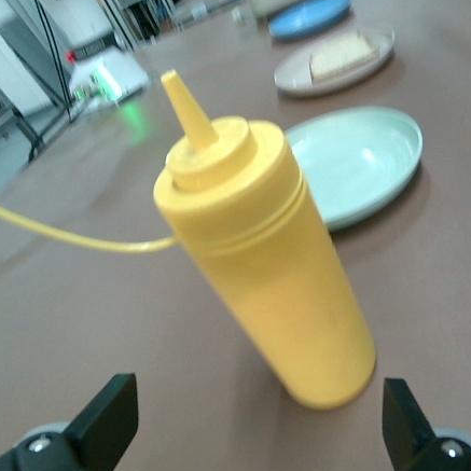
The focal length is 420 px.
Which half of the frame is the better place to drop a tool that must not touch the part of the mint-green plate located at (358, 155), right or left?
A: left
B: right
A
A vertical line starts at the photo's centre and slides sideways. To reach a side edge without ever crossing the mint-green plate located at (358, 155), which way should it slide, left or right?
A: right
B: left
B
